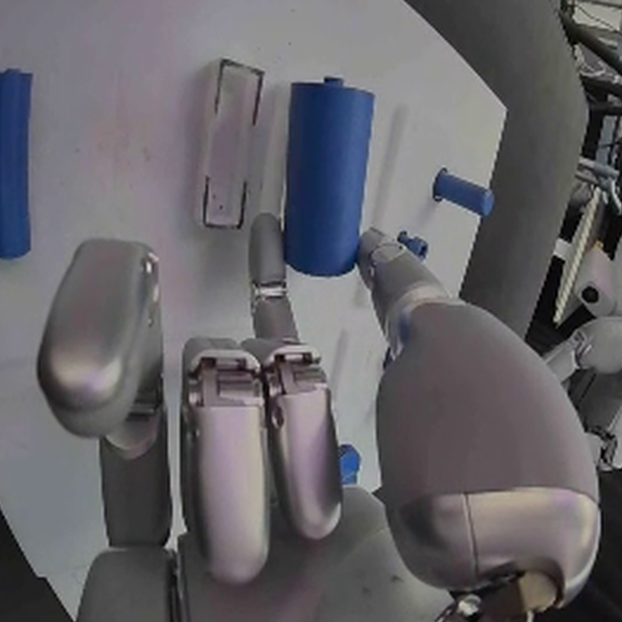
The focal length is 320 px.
Would you say point (x=164, y=74) or point (x=512, y=247) is farther from the camera? Tell me briefly. Point (x=512, y=247).
Would you say point (x=206, y=275) or the cylinder at pixel (x=329, y=171) is farther from the camera? Tell me briefly. Point (x=206, y=275).
Would you say point (x=568, y=150) or point (x=521, y=315) is farther from the camera? Tell me briefly. Point (x=521, y=315).
Depth reading at point (x=195, y=83)? Answer in a sentence. Its depth is about 114 mm.
I'd like the distance from the camera to point (x=178, y=65). Tell me briefly. Close to 108 mm.
How far is point (x=178, y=65) to the cylinder at pixel (x=329, y=171)? Tell me briefly. Roughly 72 mm in a straight line.
how far is point (x=568, y=150) from point (x=206, y=275) in real life
Tell me briefly. Roughly 604 mm in a straight line.
